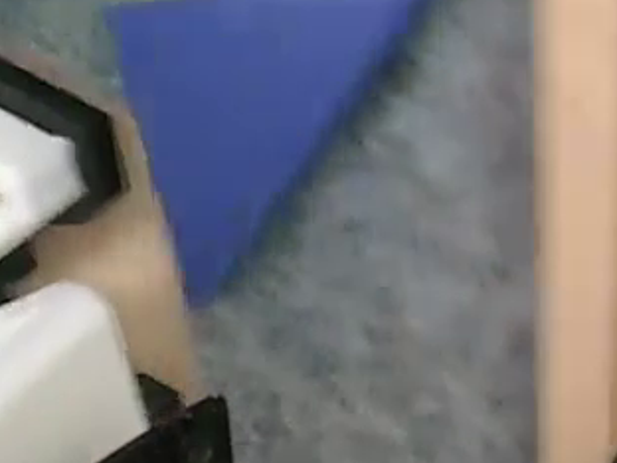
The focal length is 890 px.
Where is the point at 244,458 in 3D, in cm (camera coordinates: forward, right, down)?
(16.3, -1.2, 4.2)

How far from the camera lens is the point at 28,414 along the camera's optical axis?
114mm

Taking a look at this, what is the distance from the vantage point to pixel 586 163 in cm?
11.2

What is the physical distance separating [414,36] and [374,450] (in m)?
0.071

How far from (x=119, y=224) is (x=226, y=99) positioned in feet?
0.140

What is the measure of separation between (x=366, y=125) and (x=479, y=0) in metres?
0.023

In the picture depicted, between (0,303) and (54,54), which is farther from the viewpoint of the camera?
(0,303)

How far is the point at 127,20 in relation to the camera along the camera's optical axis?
5.01 inches

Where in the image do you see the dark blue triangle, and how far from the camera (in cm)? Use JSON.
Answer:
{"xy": [254, 109], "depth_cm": 12.6}

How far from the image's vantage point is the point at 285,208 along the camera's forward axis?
0.460 ft

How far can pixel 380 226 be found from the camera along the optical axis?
0.136 metres

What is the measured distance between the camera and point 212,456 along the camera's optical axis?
0.378 ft

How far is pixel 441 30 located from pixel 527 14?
11 millimetres

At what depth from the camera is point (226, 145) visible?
130 mm

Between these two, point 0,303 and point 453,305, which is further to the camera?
point 0,303

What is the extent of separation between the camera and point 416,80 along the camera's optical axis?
12.5 cm

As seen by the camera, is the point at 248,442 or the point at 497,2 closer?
the point at 497,2

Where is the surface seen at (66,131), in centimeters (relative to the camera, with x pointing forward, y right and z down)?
(14.6, -3.9, -1.6)
